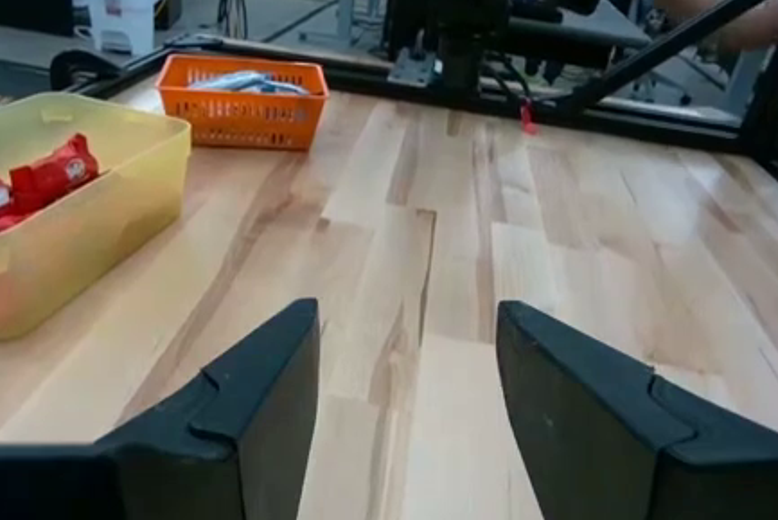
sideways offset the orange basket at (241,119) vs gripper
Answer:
left by 4.5 inches
